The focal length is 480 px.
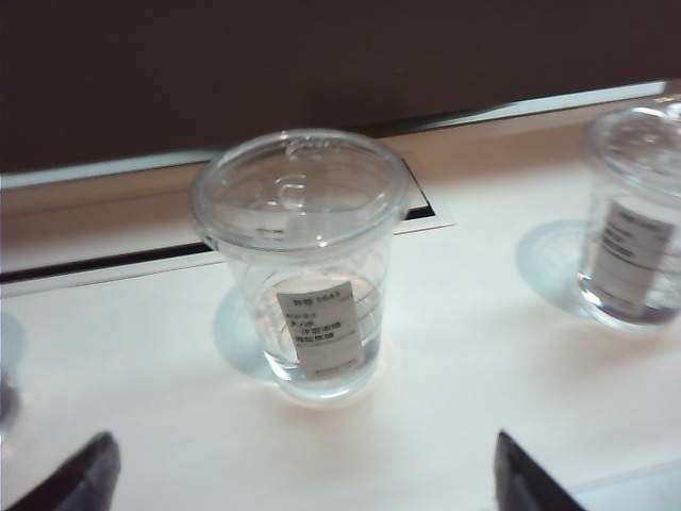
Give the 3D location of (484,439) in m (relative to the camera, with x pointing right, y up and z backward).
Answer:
(0.069, -0.093, -0.248)

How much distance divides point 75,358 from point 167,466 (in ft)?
0.352

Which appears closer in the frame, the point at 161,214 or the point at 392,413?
the point at 392,413

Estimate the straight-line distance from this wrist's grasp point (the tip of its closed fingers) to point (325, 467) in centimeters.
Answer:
16.0

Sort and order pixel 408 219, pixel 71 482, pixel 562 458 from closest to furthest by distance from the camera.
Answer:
pixel 71 482 < pixel 562 458 < pixel 408 219

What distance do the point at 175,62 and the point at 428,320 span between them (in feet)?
0.984

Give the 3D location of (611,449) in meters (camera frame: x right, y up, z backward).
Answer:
(0.130, -0.096, -0.240)

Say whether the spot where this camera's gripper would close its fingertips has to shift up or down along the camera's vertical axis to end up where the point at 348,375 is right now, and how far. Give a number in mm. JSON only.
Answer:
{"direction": "down", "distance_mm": 27}

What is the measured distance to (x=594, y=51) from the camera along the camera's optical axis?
474 mm

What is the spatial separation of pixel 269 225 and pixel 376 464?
0.431ft

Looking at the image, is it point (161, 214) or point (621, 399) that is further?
point (161, 214)

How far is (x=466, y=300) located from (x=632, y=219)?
11.0 centimetres

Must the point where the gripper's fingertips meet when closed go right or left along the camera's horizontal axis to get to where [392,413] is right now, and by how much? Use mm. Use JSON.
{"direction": "right", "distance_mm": 32}

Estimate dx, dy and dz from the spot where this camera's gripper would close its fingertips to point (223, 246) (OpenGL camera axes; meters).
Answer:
(-0.041, 0.042, -0.098)

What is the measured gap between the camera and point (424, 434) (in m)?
0.251

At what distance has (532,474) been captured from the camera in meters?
0.083

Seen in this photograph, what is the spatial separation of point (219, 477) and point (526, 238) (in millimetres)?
265

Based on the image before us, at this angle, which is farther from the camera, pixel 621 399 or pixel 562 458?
pixel 621 399

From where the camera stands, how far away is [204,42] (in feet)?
1.313

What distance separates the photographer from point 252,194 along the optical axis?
21.5 cm

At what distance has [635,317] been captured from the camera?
0.951ft

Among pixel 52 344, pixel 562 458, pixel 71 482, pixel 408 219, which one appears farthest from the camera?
pixel 408 219

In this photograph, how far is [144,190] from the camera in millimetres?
454

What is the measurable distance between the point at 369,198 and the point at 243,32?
262mm

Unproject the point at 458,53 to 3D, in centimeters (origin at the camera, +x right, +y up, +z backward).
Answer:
(10.0, 18.8, -44.9)

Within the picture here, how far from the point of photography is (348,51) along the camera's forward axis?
428mm

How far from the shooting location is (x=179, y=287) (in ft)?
1.140
